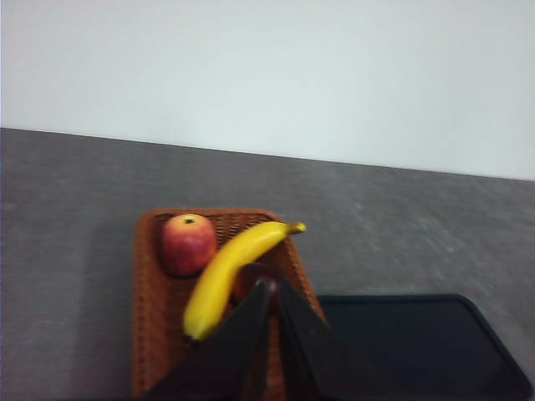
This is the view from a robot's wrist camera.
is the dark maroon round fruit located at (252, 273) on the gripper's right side No.
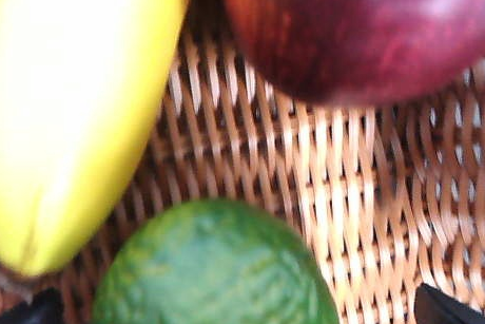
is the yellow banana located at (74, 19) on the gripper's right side No.
